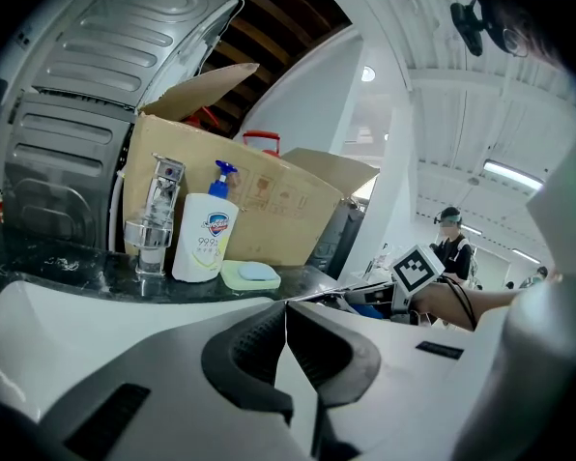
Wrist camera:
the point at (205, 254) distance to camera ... 215 millimetres
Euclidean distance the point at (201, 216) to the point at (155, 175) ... 88 millimetres
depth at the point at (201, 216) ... 194 millimetres
